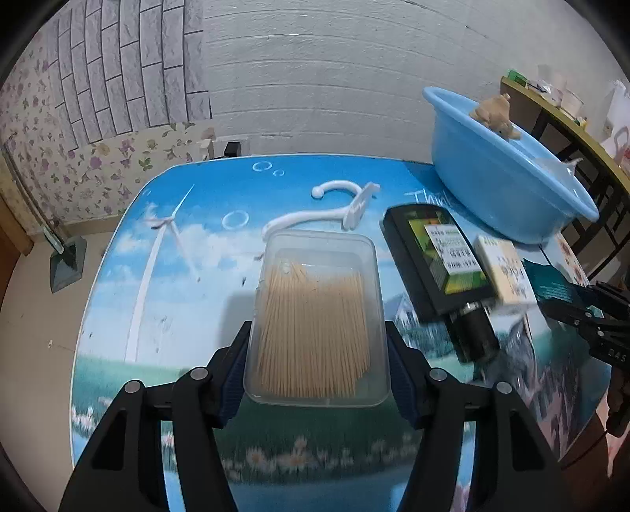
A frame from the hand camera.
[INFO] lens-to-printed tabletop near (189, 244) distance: 6.3 in
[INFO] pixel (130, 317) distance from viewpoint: 4.7 in
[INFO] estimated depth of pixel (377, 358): 3.9 in
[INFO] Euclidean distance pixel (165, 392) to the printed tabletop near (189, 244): 4.7 in
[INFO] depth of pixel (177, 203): 7.3 in
